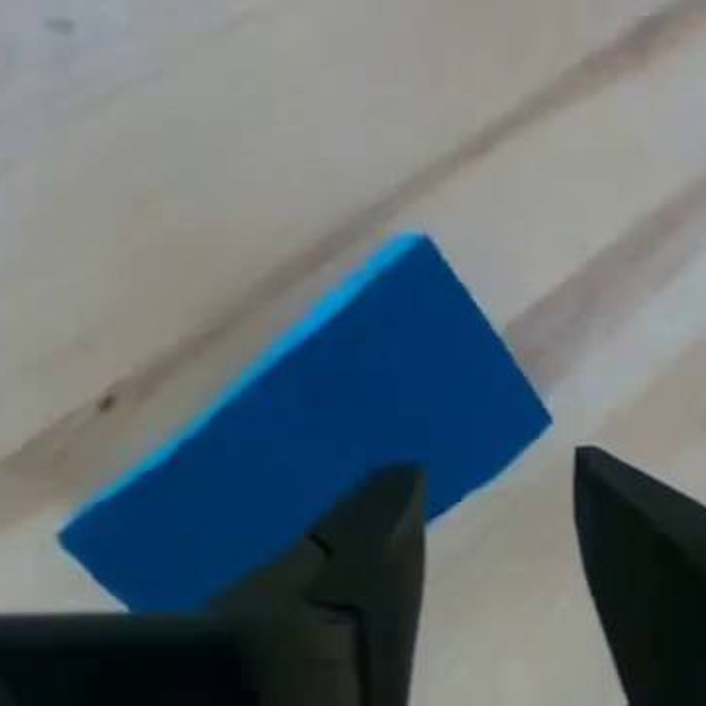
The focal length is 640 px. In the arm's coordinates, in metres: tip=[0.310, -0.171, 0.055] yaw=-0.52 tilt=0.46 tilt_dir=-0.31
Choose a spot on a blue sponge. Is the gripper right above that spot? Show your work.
Blue sponge: at (387, 385)
Spot straight below the gripper: (407, 406)
Error right in the image ~ -0.005 m
Error up in the image ~ 0.005 m
Image right, in the arm's axes = (cos(yaw), sin(yaw)) = (cos(-0.52), sin(-0.52)) = (0.868, -0.497)
Image up, in the arm's axes = (-sin(yaw), cos(yaw)) = (0.497, 0.868)
Move = error right * image right + error up * image up = -0.005 * (0.868, -0.497) + 0.005 * (0.497, 0.868) = (-0.002, 0.007) m
Goal = tip + move = (0.310, -0.171) + (-0.002, 0.007) = (0.308, -0.164) m
Length of the move = sqrt((-0.002)**2 + 0.007**2) = 0.007 m
Lined up (within 0.02 m)? 0.007 < 0.02, so yes
